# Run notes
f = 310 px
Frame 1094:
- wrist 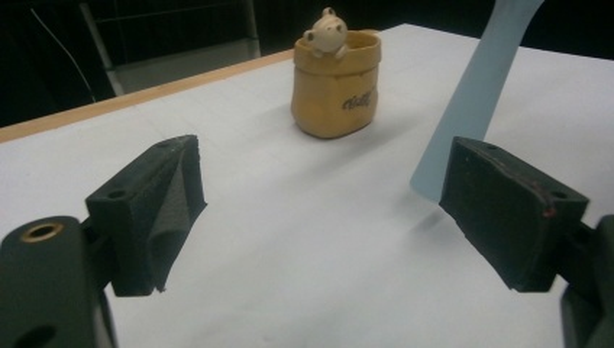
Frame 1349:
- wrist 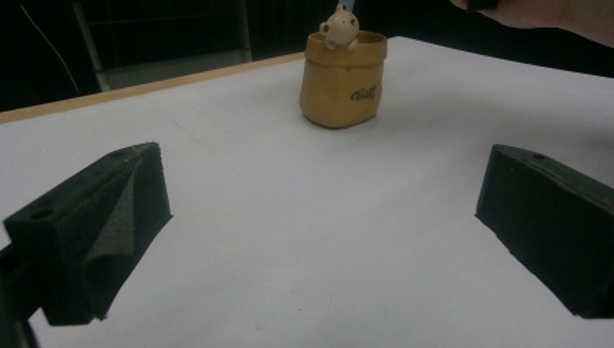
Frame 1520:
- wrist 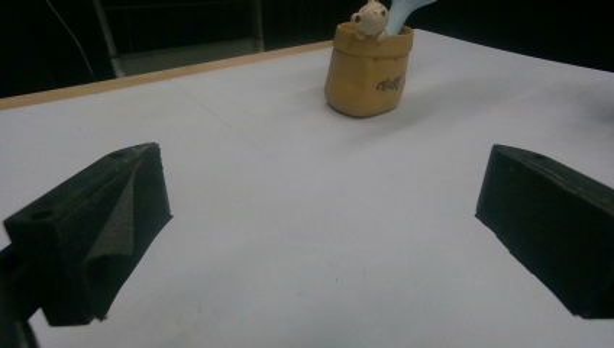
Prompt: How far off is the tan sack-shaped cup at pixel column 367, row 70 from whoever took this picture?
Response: roughly 0.285 m

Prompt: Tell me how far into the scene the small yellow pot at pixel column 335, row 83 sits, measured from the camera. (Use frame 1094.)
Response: roughly 0.257 m

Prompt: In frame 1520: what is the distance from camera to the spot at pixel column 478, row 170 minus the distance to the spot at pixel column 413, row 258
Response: roughly 0.073 m

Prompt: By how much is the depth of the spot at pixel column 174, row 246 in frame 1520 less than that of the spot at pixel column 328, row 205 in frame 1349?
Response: 0.036 m

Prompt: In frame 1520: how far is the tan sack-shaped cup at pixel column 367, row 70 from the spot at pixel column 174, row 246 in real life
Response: roughly 0.218 m

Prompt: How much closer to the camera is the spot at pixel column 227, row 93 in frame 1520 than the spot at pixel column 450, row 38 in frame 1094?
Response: 0.177 m

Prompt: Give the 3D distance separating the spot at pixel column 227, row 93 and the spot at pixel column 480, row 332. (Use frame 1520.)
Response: roughly 0.318 m

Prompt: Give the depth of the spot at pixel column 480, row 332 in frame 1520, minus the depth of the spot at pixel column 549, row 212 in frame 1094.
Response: 0.072 m

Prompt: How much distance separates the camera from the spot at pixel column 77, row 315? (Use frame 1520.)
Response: roughly 0.058 m

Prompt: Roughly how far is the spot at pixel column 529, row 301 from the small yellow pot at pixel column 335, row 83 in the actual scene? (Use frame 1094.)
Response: roughly 0.194 m

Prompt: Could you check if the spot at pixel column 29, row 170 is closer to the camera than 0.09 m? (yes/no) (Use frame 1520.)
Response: no

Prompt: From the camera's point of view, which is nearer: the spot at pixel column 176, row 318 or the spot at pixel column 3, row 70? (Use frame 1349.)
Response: the spot at pixel column 176, row 318

